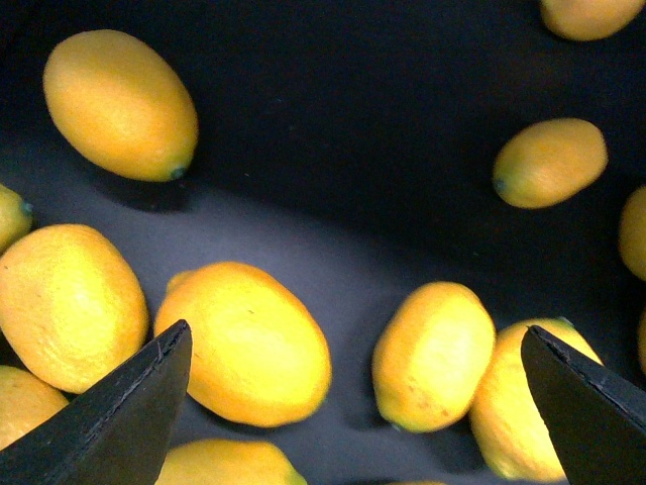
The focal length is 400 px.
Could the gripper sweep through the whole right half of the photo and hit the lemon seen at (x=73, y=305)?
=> no
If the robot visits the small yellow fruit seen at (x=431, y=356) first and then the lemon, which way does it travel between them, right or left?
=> left
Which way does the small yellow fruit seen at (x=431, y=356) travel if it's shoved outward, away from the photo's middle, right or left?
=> right
